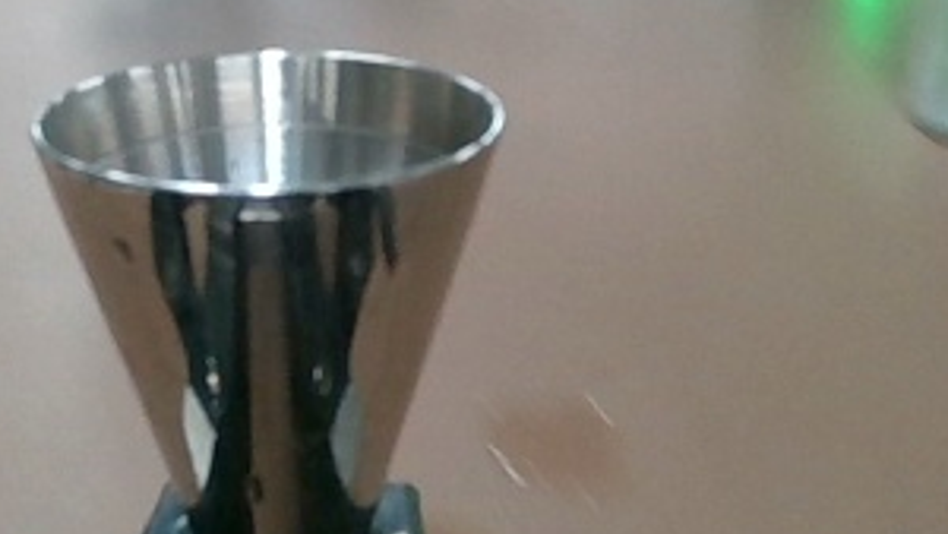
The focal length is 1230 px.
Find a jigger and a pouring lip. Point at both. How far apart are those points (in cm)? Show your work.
Jigger: pixel (267, 206), depth ~ 10.9 cm
Pouring lip: pixel (475, 90), depth ~ 13.5 cm
Gap in the image plane ~ 2.4 cm
Depth gap = 13.5 - 10.9 = 2.6 cm
Total distance = sqrt(gap in the image plane**2 + depth gap**2) = sqrt(2.4**2 + 2.6**2) = 3.5 cm
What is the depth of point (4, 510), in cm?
39.4
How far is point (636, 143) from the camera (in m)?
0.653
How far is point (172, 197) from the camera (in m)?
0.109
